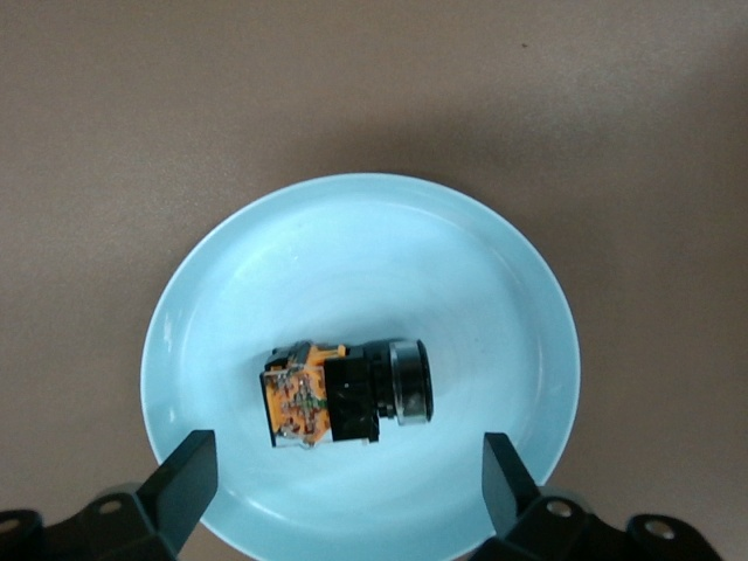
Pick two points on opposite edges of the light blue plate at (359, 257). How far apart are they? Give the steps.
Actual size: about 18.3 cm
Opposite edges: (142, 367), (579, 367)
Size in the image = 579 - 142 = 437 px
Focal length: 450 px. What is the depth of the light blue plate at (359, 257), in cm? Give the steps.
Depth = focal length * actual size / size in the image = 450 * 18.3 / 437 = 18.8 cm
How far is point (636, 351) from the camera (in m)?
0.220
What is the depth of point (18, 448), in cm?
20.4
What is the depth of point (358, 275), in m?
0.194
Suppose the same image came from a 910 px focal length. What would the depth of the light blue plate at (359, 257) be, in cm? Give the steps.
Depth = focal length * actual size / size in the image = 910 * 18.3 / 437 = 38.1 cm
